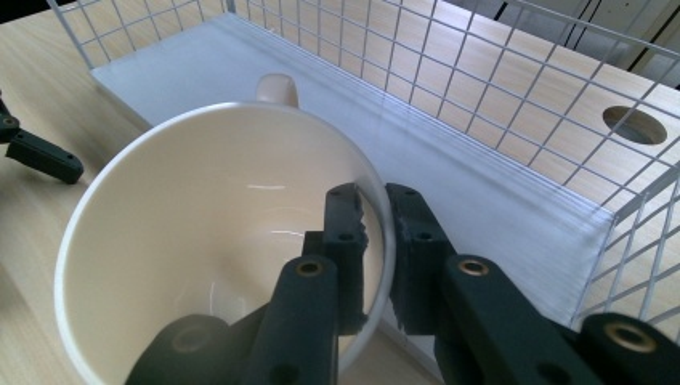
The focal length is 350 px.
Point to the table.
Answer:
(634, 124)

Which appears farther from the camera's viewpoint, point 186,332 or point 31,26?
point 31,26

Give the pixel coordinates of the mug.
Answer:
(201, 241)

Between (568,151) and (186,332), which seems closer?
(186,332)

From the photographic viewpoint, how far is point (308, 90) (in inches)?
11.59

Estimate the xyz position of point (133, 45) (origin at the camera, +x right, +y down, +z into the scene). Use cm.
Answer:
(-19.5, -14.1, 33.0)

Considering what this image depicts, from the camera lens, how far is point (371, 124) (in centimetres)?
27.1

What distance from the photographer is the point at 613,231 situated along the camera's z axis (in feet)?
0.710

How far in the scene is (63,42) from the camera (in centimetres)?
35.5

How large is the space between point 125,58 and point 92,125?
7.9 centimetres

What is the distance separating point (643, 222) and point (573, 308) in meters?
0.059

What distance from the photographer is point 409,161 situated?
0.248 metres

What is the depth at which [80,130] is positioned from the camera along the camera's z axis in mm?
277

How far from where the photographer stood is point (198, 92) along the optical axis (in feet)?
0.945

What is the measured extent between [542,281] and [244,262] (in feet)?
0.537

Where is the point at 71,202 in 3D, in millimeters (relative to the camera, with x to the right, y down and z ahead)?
(-181, 7, 234)

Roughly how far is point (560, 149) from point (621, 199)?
0.187ft

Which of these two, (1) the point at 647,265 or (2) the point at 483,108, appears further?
(2) the point at 483,108

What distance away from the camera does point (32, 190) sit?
0.784ft
